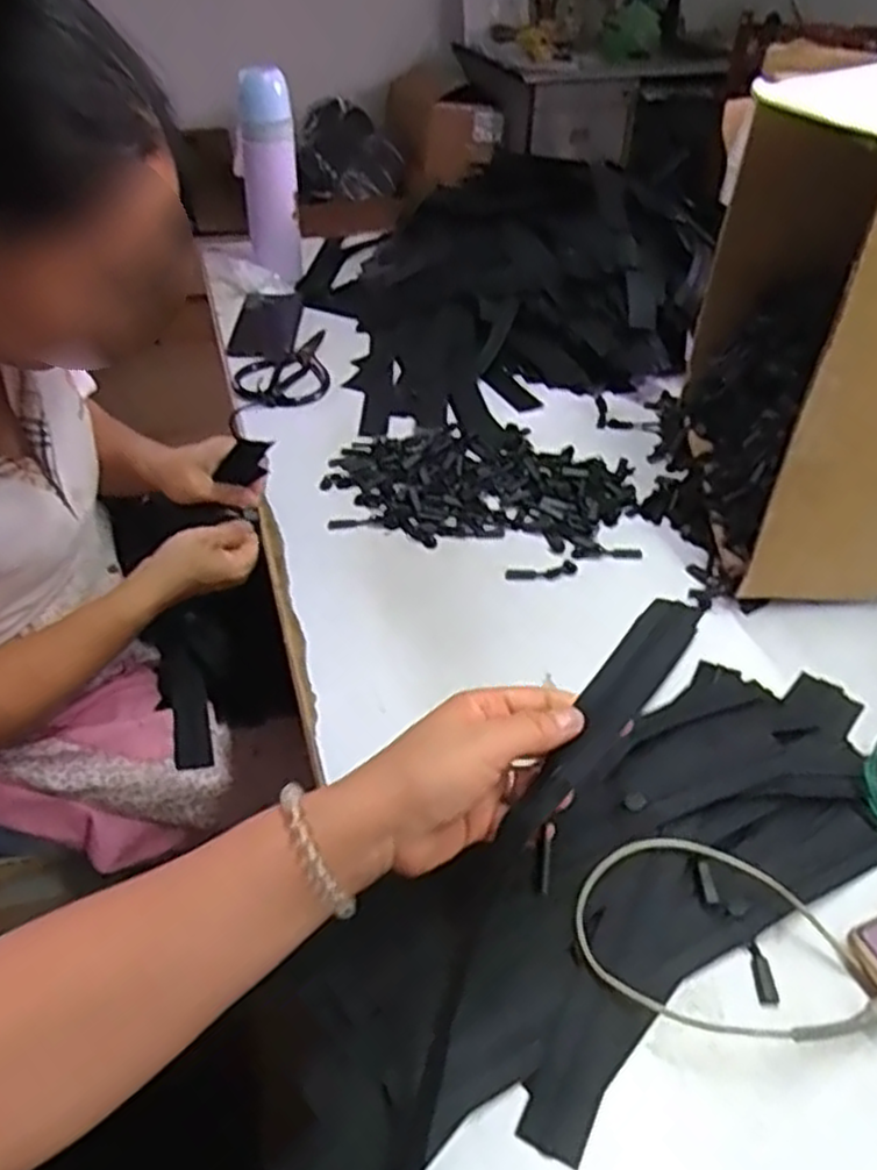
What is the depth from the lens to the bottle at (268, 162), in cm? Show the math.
Edge pixels: (267, 66), (286, 282)
Real size parallel to the image plane ~ 28.0 cm
Apparent size = sqrt((286 - 267)**2 + (282 - 66)**2) = 217 px
Focal length ~ 860 px
Distance = focal length * real size / apparent size = 860 * 28.0 / 217 = 111.0 cm
